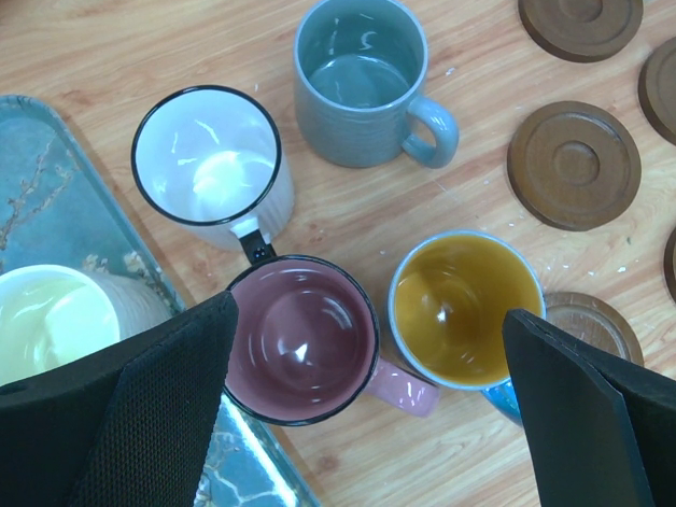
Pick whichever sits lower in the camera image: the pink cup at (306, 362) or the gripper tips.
The pink cup at (306, 362)

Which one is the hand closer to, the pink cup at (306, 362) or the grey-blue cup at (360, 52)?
The pink cup

